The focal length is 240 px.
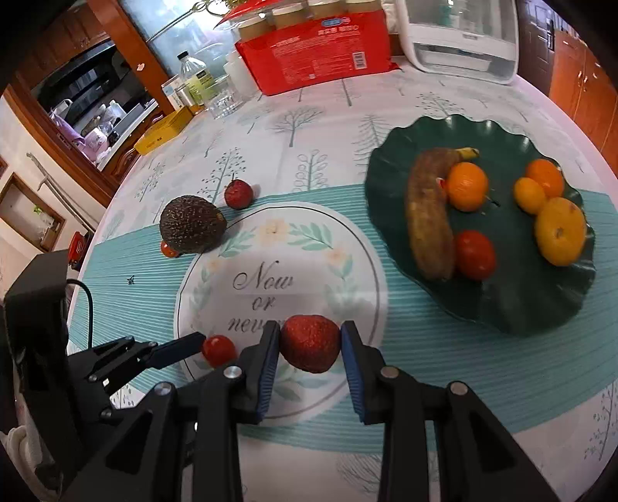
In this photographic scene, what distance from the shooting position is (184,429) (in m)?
0.062

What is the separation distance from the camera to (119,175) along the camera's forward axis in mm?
1021

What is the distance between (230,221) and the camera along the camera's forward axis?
0.248 meters

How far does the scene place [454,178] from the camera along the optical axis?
14.7cm

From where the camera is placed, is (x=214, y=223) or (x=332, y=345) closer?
(x=332, y=345)

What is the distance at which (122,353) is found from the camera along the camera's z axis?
0.134 m

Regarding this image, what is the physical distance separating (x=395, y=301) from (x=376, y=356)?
0.260 ft

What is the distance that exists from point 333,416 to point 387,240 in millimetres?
126

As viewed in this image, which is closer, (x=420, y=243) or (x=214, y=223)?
(x=420, y=243)

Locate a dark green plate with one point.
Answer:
(540, 309)

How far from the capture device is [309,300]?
18.1 centimetres

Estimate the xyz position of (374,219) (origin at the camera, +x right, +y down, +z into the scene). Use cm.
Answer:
(4.7, -3.4, 16.6)

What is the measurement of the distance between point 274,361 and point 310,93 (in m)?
0.447

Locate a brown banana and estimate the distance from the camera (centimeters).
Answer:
[428, 216], 13.9 centimeters

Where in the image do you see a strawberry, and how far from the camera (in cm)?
[309,347], 10.9 cm

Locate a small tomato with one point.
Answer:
(169, 250)

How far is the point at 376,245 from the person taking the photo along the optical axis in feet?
0.607

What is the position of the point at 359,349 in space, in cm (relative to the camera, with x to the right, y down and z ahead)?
(2.1, 3.6, 9.4)

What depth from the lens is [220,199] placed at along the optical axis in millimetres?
274

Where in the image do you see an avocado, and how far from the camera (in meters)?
(192, 224), 0.199 meters

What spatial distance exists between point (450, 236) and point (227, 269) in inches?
7.56

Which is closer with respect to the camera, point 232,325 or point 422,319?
point 422,319
